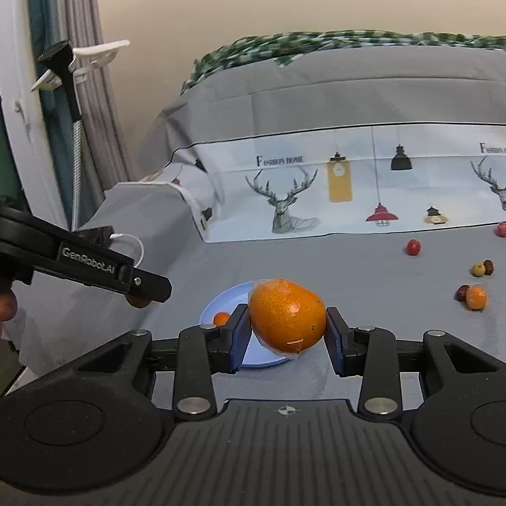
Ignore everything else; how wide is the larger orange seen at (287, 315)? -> 3.5 centimeters.
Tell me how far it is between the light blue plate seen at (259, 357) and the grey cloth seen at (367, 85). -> 68.5 centimeters.
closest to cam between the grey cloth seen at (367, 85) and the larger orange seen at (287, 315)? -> The larger orange.
